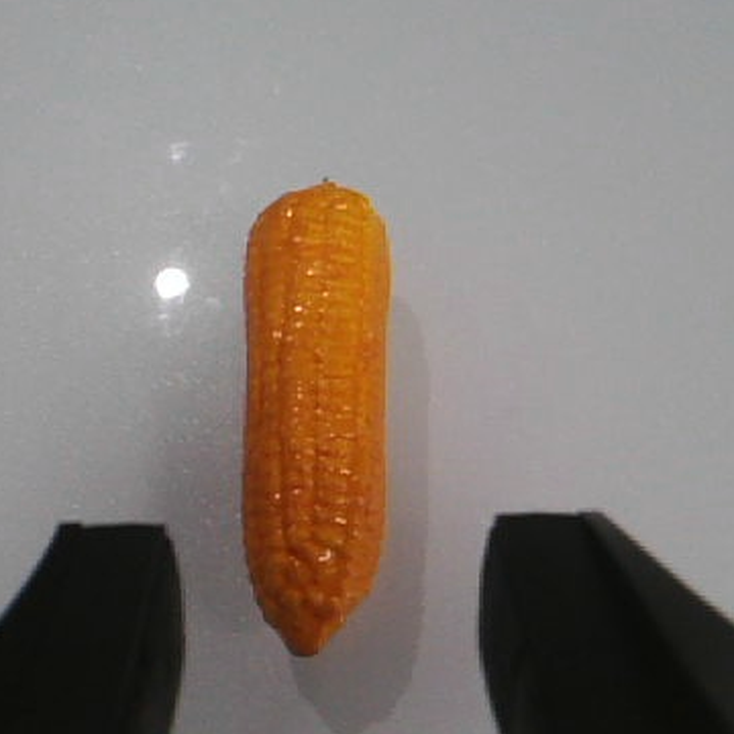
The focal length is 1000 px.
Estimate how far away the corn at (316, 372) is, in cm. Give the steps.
Actual span ~ 13.3 cm
Edge pixels: (313, 653), (318, 186)
Apparent span = sqrt((318 - 313)**2 + (653 - 186)**2) = 467 px
Depth = focal length * actual span / apparent span = 1000 * 13.3 / 467 = 28.5 cm
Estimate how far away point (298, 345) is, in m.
0.275
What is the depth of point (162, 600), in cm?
10.1
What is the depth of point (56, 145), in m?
0.372
